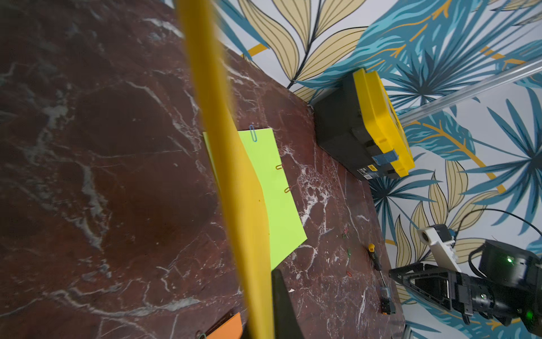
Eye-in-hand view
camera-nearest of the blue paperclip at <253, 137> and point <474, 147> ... the blue paperclip at <253, 137>
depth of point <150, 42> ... 24.1 centimetres
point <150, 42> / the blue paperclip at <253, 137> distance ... 18.2 centimetres
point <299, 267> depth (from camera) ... 33.7 centimetres
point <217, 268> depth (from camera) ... 22.6 centimetres
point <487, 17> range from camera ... 43.1 centimetres
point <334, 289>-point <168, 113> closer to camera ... point <168, 113>
